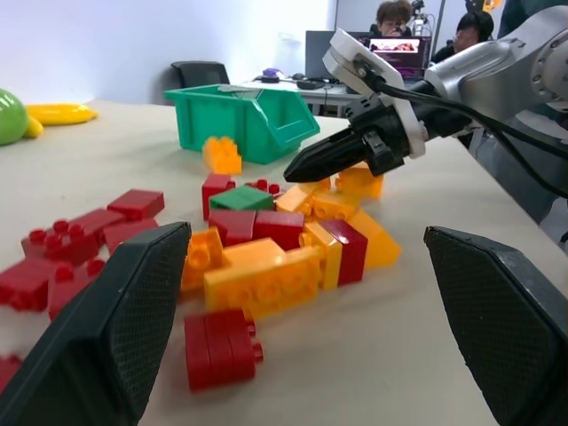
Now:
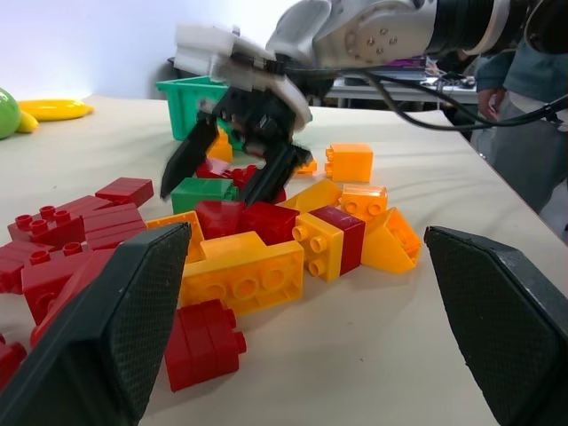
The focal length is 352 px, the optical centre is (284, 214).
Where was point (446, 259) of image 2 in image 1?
on the gripper
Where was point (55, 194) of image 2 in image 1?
[64, 205]
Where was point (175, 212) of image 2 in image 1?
hidden
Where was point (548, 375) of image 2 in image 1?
on the gripper
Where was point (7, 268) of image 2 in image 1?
[26, 286]
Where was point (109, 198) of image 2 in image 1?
[121, 211]
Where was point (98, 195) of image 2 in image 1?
[109, 208]
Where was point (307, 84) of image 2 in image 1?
moved
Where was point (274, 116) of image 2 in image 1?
moved
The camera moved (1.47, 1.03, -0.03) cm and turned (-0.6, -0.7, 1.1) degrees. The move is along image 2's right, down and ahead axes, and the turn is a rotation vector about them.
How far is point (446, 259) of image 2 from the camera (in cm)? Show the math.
In image 1: it moves with the camera, so can't triangulate
Estimated depth ≈ 9.2 cm
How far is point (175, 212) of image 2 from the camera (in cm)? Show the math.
In image 1: hidden, so can't triangulate
Estimated depth ≈ 25.8 cm
